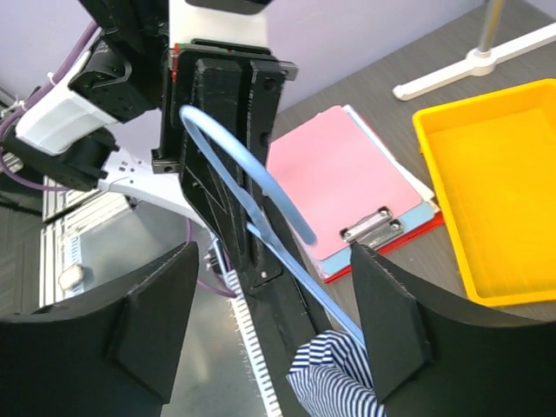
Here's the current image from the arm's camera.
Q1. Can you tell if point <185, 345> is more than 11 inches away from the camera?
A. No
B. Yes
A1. B

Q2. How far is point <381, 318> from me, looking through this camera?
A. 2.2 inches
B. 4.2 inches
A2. B

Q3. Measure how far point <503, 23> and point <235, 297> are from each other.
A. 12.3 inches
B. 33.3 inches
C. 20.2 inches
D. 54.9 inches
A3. B

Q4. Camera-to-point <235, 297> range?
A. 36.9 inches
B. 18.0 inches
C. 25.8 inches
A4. C

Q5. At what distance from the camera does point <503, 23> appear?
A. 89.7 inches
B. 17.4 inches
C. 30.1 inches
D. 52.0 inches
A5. C

